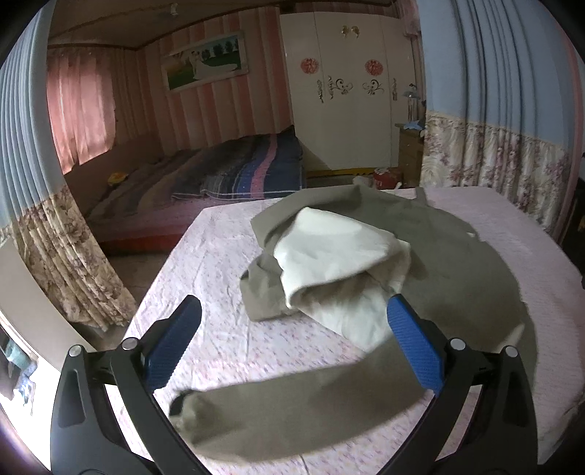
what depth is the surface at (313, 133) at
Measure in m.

Depth: 2.49 metres.

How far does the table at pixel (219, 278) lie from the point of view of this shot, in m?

Roughly 0.40 metres.

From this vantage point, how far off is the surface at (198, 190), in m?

I'd estimate 1.43 metres.

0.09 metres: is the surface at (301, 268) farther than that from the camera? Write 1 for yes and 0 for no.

1

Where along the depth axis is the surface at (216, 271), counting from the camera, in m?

Its depth is about 0.41 metres.

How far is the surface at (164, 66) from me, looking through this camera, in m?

Maybe 2.30 metres.

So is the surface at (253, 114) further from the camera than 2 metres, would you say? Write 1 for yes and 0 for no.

1

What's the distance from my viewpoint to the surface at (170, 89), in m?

2.53 metres from the camera.

